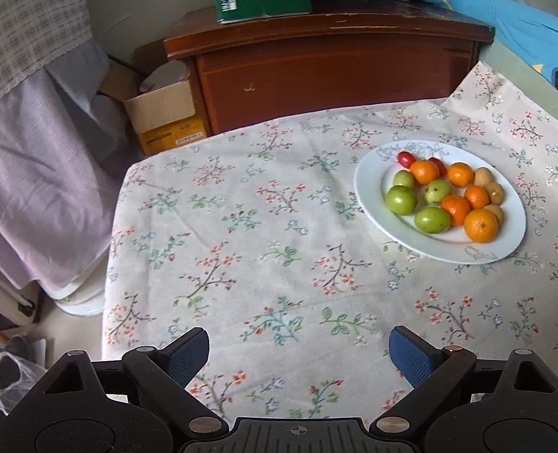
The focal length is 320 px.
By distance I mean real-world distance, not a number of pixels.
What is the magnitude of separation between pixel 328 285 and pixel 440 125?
1.110 feet

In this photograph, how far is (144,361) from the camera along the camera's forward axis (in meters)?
0.09

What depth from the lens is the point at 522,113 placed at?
1.149 ft

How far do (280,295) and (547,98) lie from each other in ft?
1.47

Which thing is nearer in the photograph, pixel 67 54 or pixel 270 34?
pixel 270 34

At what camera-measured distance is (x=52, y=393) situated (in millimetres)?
63

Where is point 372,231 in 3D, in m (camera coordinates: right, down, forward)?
(0.094, 0.005, 0.312)

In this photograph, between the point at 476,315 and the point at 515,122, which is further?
the point at 515,122

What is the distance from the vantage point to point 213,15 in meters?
0.45

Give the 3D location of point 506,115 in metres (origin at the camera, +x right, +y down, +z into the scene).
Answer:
(0.349, -0.184, 0.387)

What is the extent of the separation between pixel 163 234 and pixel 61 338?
0.56 metres

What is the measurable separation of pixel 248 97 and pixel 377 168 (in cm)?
20.7

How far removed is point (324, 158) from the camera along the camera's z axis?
1.320ft

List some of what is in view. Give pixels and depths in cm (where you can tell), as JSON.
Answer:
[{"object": "white plate", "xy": [509, 211], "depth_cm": 29.7}, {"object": "blue cushion", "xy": [557, 65]}, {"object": "floral tablecloth", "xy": [256, 258], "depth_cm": 30.6}, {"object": "cardboard box", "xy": [162, 108], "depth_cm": 52.6}, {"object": "dark wooden cabinet", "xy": [329, 65], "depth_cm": 41.0}]

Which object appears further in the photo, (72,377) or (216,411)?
(216,411)

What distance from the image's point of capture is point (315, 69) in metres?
0.41

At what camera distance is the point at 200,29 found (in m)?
0.34

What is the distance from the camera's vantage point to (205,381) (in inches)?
8.82
